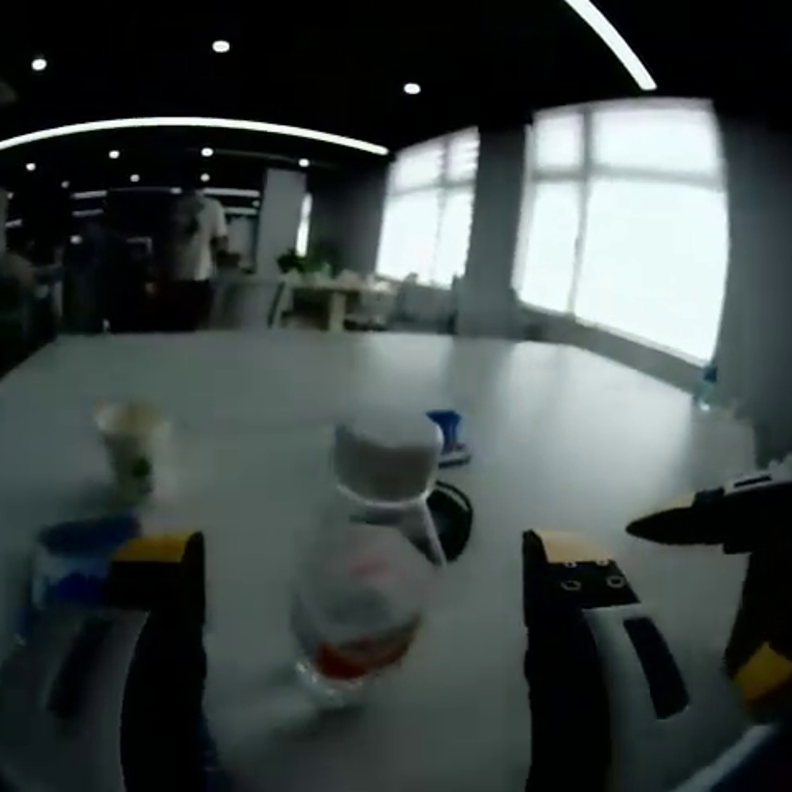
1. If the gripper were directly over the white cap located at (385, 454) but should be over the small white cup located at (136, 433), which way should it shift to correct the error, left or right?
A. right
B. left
B.
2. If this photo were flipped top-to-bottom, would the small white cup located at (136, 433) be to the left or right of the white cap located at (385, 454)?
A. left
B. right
A.
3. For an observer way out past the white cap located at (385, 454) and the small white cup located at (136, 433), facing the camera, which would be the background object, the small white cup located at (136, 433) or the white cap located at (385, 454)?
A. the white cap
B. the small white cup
A.
